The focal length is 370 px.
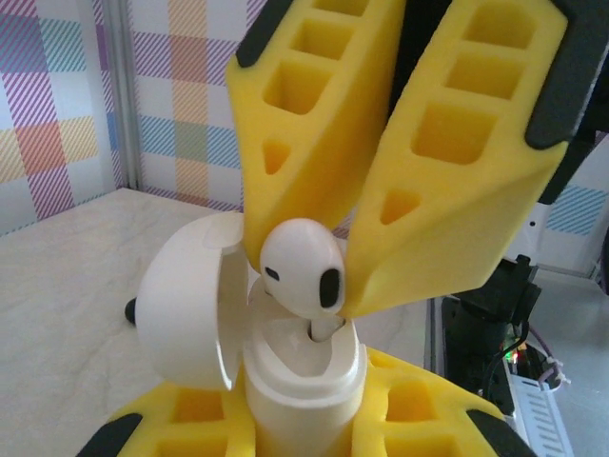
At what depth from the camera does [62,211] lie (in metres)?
0.77

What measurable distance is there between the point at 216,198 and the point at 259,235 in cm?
87.3

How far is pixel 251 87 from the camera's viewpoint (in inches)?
2.68

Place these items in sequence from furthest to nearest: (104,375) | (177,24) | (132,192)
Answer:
(132,192)
(177,24)
(104,375)

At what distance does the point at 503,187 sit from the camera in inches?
1.98

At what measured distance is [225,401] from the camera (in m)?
0.06

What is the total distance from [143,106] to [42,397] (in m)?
0.68

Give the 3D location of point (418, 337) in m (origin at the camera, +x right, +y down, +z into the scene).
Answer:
(0.161, 0.146, 0.503)

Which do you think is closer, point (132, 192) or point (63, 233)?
point (63, 233)

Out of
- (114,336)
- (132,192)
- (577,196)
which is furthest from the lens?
(132,192)

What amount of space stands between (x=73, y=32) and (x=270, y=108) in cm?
86.3

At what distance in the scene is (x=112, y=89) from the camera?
2.737ft

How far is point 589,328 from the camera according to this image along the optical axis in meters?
0.56

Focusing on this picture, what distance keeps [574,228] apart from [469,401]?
777 mm

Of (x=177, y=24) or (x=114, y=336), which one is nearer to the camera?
(x=114, y=336)

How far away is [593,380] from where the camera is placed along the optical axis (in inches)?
18.13

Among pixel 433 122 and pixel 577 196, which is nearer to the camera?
pixel 433 122

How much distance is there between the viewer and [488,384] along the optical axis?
419 millimetres

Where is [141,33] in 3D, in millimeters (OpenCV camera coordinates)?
(-341, -423, 799)

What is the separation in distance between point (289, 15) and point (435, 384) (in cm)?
7.4

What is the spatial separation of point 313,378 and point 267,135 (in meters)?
0.04

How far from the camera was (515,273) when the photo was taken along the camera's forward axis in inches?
15.60

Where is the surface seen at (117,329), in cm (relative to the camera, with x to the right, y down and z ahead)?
(-22.5, 12.4, 46.1)
